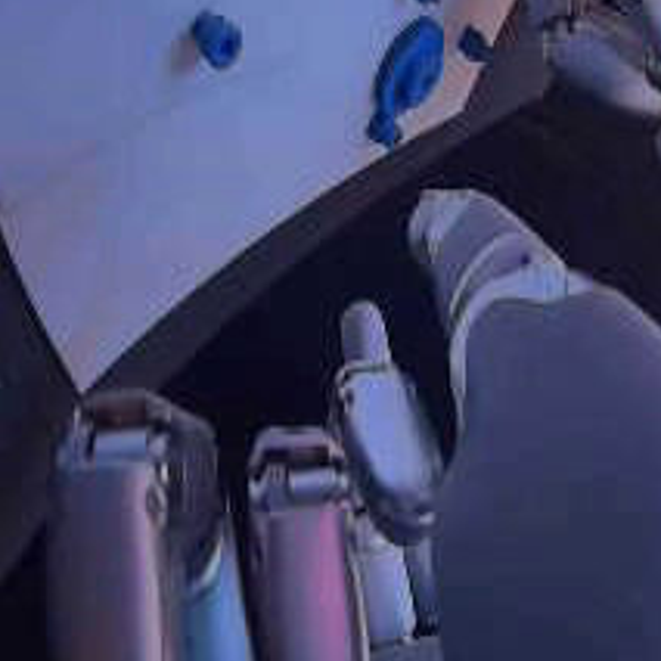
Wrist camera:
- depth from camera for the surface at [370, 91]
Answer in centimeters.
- Somewhere near 26.4cm.
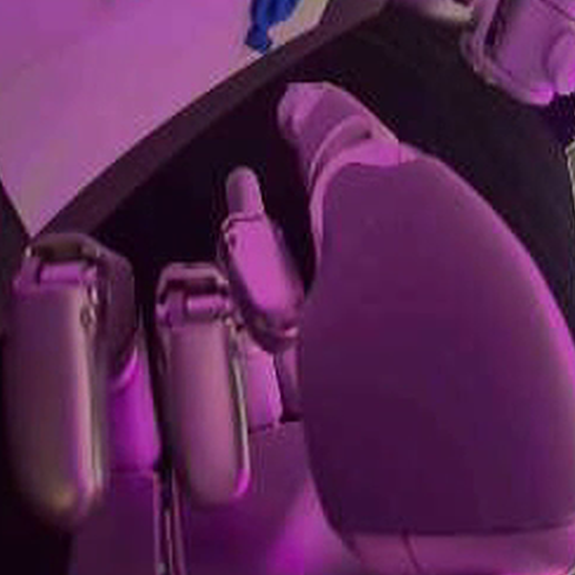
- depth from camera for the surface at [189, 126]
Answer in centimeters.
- Somewhere near 30.7cm.
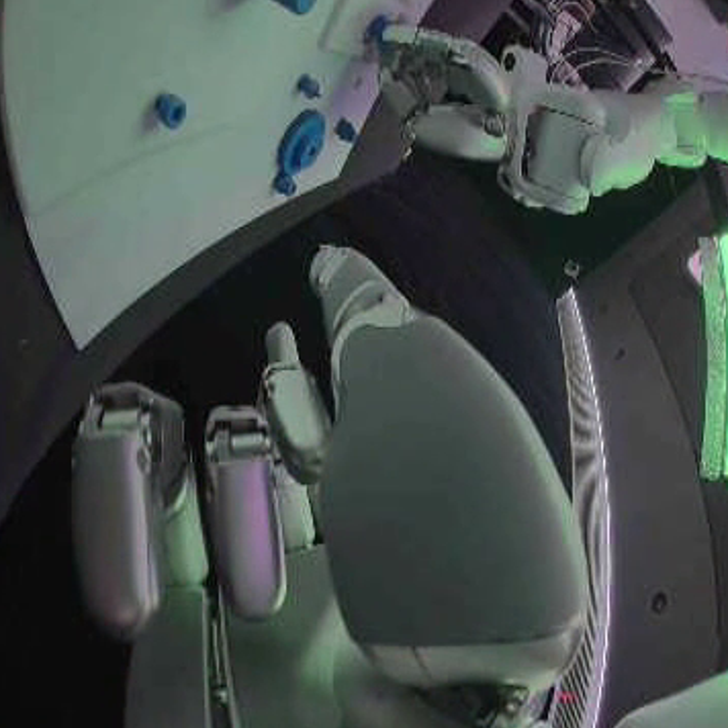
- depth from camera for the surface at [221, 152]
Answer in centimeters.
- Somewhere near 16.9cm.
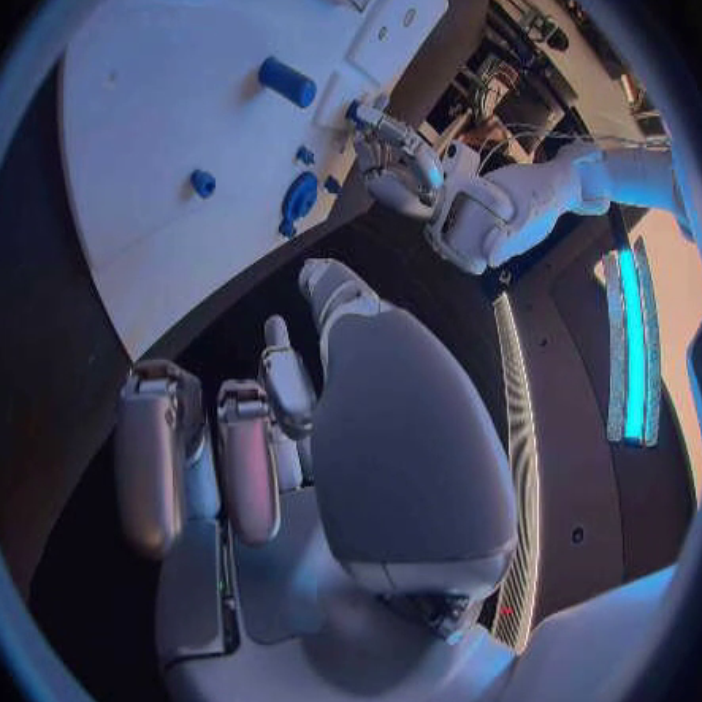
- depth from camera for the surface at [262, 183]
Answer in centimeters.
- Somewhere near 17.6cm.
